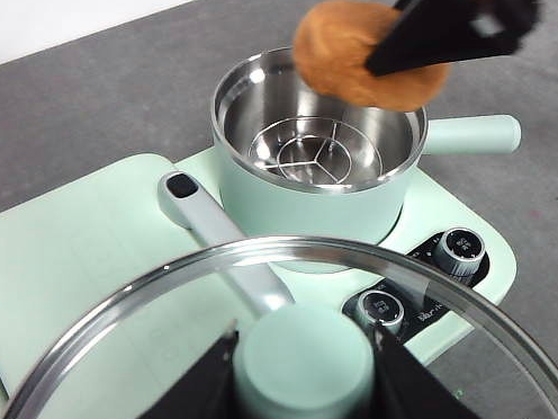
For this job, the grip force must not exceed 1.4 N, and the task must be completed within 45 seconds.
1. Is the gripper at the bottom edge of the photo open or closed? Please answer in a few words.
Closed around an object
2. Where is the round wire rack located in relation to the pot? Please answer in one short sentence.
The wire rack is inside the pot.
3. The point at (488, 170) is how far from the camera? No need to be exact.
21 inches.
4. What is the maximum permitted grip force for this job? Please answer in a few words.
1.4 N
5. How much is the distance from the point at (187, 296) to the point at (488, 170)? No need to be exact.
14 inches.
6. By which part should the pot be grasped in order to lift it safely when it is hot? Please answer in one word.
Handle
